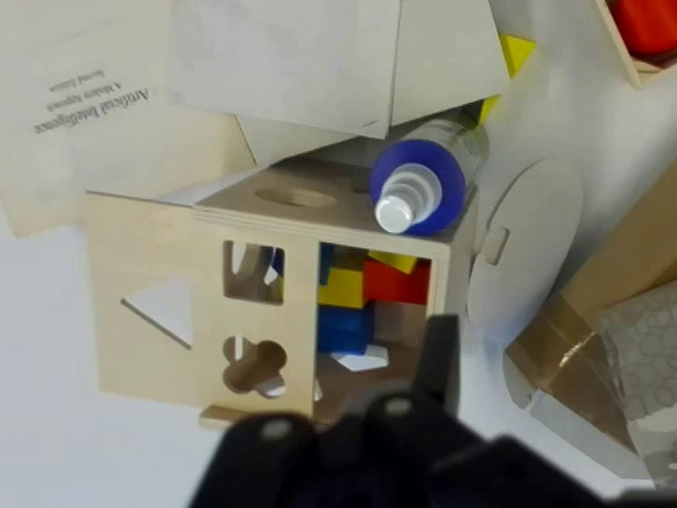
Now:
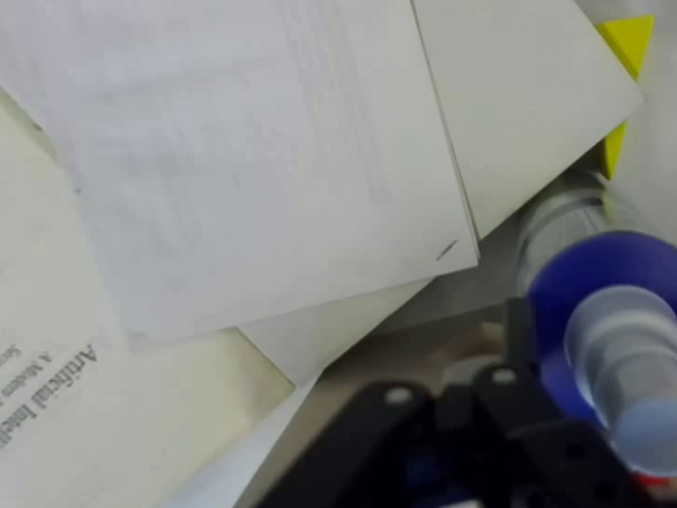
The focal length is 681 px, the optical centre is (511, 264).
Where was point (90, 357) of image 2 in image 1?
[144, 96]
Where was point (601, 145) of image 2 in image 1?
[479, 103]
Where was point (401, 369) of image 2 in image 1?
[320, 178]
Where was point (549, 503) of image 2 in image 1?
on the gripper
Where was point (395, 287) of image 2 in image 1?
[332, 131]
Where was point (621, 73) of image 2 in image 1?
[505, 68]
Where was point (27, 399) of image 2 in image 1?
[97, 104]
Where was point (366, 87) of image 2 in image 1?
[360, 14]
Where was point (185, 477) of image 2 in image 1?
[170, 188]
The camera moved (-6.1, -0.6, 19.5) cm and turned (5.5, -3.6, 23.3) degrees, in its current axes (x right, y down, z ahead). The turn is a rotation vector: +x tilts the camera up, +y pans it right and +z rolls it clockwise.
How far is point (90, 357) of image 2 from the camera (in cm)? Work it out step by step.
Match in image 1: (144, 96)
Lens distortion: small
Without the rotation = (144, 96) rotated by (-5.5, 3.6, -23.3) degrees = (177, 309)
Shift in x = 177 - 90 = 87 px
Pixels from centre = 177 - 511 = -334 px
Depth = (focal length * move right - pixels from centre * move ahead) / shift = (681 * (-6.1) - (-334) * 19.5) / 87 = (-4154.1 - (-6513)) / 87 = 2358.9 / 87 = 27.1 cm
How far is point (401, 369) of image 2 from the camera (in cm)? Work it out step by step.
Match in image 1: (320, 178)
Lens distortion: small
Without the rotation = (320, 178) rotated by (-5.5, 3.6, -23.3) degrees = (360, 315)
Shift in y = 315 - 369 = -54 px
Pixels from centre = 315 - 264 = 51 px
Depth = (focal length * move down - pixels from centre * move ahead) / shift = (681 * (-0.6) - 51 * 19.5) / (-54) = (-408.6 - 994.5) / (-54) = -1403.1 / (-54) = 26.0 cm
